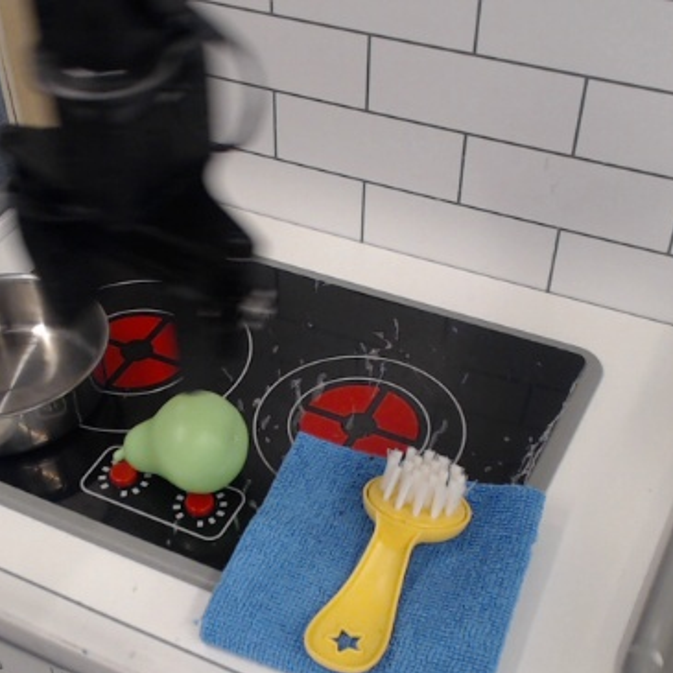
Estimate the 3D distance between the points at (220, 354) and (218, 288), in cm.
4.6
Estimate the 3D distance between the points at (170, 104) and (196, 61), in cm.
1.5
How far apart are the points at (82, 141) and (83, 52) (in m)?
0.030
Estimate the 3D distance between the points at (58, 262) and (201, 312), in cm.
7.0
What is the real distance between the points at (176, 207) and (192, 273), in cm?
2.1
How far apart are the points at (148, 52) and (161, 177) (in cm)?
4.2
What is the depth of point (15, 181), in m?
0.384
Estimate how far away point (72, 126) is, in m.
0.329
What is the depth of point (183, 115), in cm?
33.9
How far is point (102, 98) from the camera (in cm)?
30.7
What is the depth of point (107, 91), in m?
0.307
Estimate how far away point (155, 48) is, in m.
0.318
